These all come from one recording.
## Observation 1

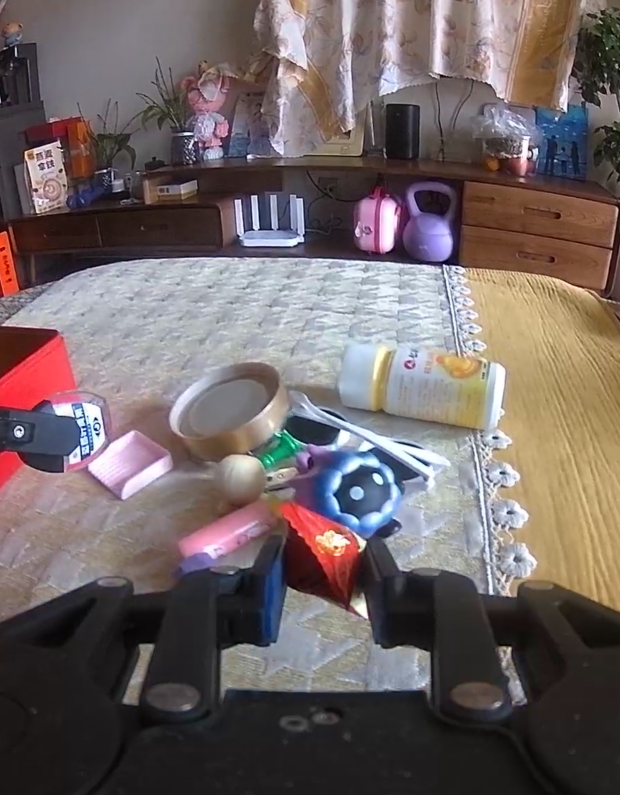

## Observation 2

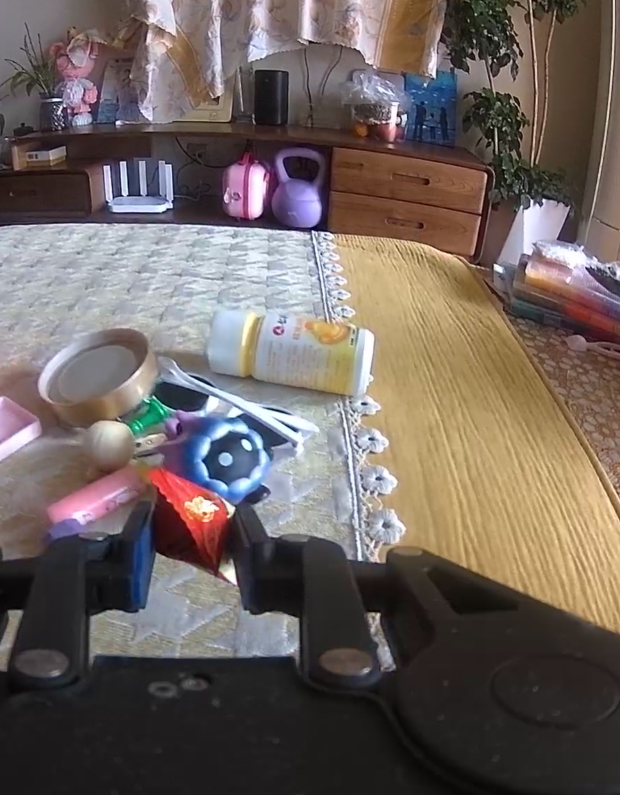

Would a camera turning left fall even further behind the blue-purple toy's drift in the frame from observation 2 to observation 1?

yes

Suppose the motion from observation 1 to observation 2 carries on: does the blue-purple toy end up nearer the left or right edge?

left

